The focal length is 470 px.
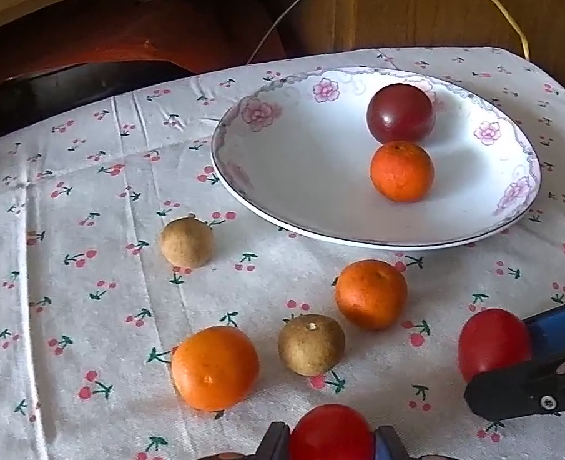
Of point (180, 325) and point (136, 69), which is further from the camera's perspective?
point (136, 69)

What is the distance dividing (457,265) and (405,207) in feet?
0.144

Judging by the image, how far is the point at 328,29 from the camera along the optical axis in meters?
0.431

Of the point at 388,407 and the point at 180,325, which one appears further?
the point at 180,325

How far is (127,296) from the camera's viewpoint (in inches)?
8.49

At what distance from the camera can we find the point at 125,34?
0.361 m

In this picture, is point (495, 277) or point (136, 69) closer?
point (495, 277)

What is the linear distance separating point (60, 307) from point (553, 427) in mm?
234

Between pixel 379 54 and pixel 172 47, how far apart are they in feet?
0.579

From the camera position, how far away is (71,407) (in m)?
0.170

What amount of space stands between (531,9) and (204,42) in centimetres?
33.6

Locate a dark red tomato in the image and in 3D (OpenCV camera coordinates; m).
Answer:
[401, 114], at (0.068, -0.071, 0.265)

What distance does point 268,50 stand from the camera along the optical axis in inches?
18.54

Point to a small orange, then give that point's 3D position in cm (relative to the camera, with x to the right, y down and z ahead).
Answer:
(401, 171), at (6.0, -3.1, 23.2)

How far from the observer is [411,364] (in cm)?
18.3

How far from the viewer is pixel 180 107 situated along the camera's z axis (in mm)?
336

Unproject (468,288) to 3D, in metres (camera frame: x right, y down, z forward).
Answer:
(0.089, 0.026, 0.210)

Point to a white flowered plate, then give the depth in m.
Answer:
(303, 174), 0.269 m

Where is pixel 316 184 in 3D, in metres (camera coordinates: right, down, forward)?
(0.019, -0.026, 0.262)

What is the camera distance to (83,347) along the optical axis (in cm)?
19.3
